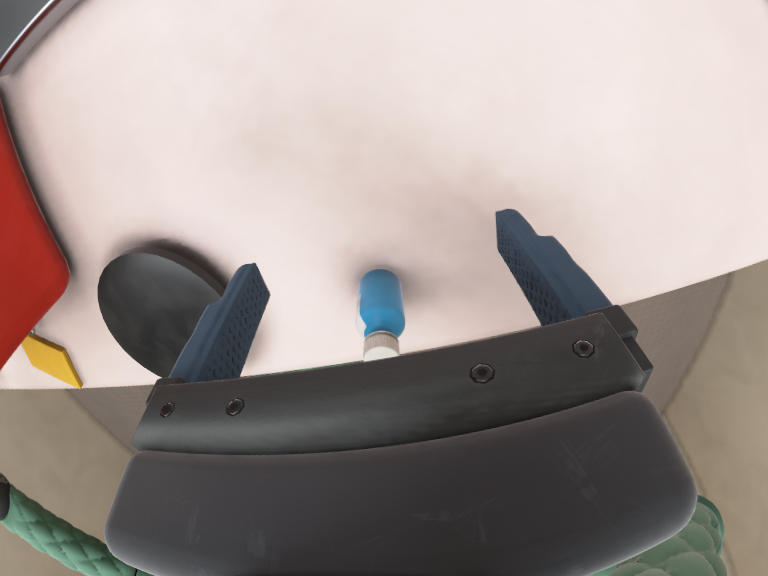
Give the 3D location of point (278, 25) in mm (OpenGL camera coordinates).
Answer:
(-68, 170, -167)

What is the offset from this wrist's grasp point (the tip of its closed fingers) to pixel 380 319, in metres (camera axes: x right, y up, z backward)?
(0.002, -0.037, -0.079)

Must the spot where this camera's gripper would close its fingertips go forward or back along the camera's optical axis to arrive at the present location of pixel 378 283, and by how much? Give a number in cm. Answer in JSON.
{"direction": "forward", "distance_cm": 10.5}

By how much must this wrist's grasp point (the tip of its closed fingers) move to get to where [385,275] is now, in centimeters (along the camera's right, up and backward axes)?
(0.5, -0.5, -11.5)

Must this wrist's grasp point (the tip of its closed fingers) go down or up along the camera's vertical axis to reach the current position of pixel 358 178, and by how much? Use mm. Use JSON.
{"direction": "up", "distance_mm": 63}

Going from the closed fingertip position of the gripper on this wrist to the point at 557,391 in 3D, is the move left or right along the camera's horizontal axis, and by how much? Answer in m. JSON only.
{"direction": "right", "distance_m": 0.034}

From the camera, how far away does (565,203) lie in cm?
24.4

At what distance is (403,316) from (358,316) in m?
0.032

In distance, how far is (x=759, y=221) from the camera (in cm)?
24.1

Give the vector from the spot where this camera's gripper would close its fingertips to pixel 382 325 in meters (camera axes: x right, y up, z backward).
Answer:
(0.003, -0.041, -0.078)

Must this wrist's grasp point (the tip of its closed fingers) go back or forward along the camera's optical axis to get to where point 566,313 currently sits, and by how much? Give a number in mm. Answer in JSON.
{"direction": "back", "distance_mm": 68}

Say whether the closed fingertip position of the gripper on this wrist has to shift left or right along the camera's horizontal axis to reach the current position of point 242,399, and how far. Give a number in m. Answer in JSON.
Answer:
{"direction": "left", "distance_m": 0.026}

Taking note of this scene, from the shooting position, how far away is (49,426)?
4.612 feet

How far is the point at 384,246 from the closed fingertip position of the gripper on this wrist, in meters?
0.115

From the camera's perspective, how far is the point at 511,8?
16.1cm

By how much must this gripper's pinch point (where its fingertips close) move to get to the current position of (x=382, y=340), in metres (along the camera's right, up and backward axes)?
(0.003, -0.049, -0.063)

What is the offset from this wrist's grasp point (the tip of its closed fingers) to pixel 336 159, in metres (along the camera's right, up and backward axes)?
(-0.029, 0.074, -0.072)

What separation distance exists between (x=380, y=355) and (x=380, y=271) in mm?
80

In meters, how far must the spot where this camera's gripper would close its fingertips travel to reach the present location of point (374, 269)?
0.125

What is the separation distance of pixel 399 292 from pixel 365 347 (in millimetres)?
60
